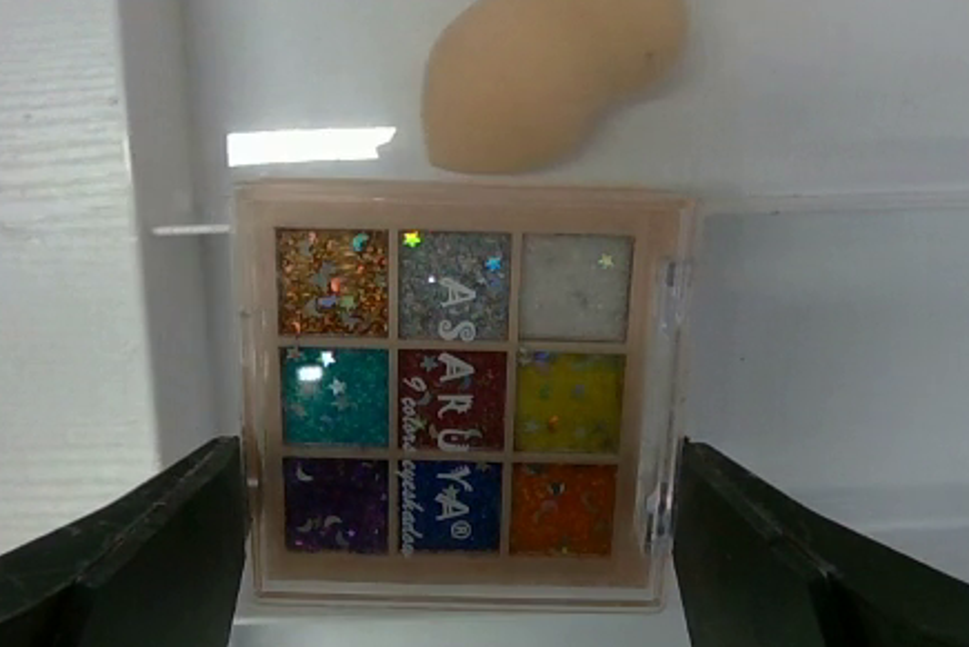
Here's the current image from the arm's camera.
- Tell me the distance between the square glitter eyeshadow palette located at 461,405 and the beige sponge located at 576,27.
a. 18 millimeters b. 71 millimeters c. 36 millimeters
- b
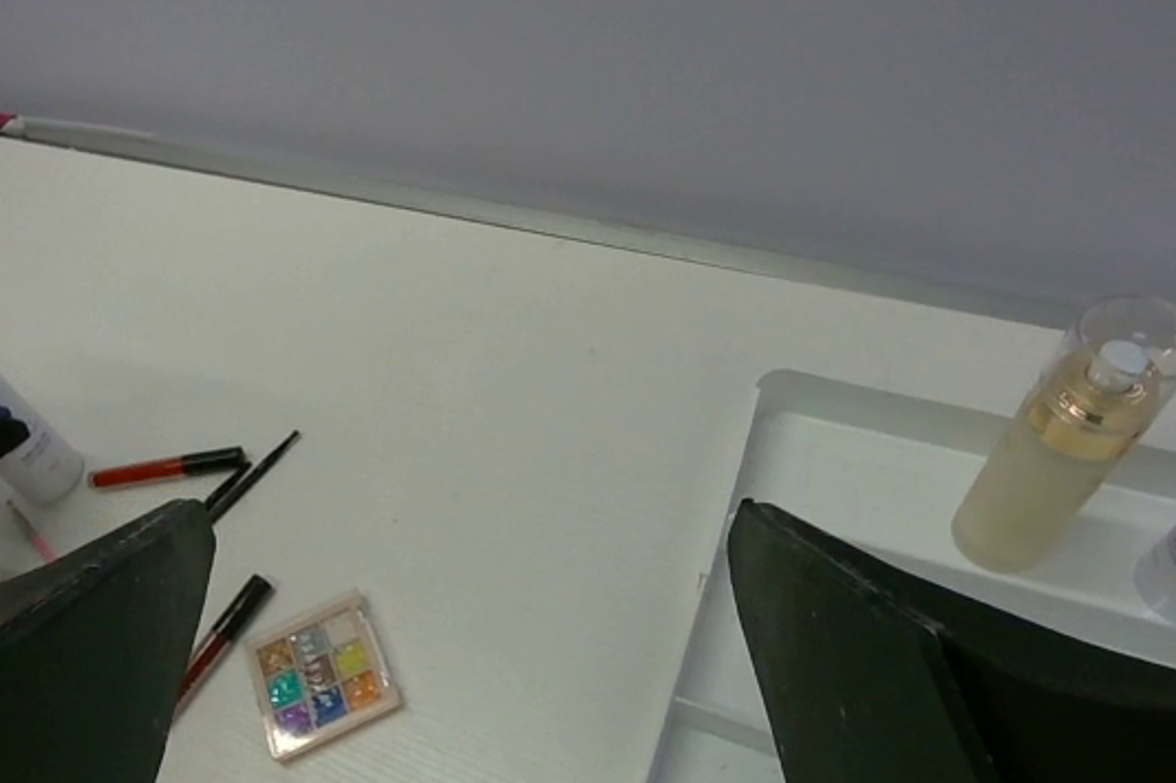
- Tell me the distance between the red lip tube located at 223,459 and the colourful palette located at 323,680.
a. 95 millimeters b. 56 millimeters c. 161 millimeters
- c
